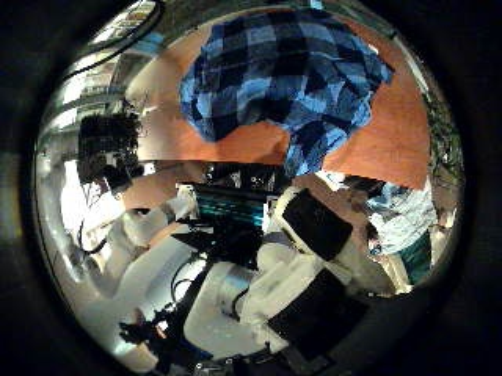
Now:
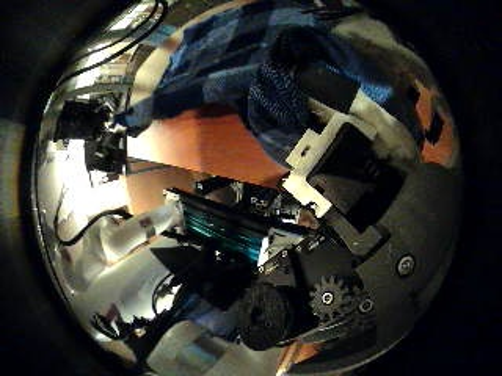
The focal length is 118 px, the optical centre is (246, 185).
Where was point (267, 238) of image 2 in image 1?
[266, 205]
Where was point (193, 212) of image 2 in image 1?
[205, 197]
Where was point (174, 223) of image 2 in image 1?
[189, 209]
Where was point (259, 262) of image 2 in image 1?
[263, 225]
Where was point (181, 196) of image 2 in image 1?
[194, 186]
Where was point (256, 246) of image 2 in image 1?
[259, 213]
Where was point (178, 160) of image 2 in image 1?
[193, 154]
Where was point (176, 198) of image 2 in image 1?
[189, 188]
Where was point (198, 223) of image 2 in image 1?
[210, 205]
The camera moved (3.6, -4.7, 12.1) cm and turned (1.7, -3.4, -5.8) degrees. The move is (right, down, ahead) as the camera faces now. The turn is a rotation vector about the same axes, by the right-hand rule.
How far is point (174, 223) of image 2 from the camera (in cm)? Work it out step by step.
Same point in image 1: (189, 209)
Lens distortion: too large to triangulate
Depth by eye: about 41.7 cm
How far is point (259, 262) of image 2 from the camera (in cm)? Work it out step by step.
Same point in image 1: (263, 225)
Lens distortion: too large to triangulate
Depth by eye: about 31.3 cm
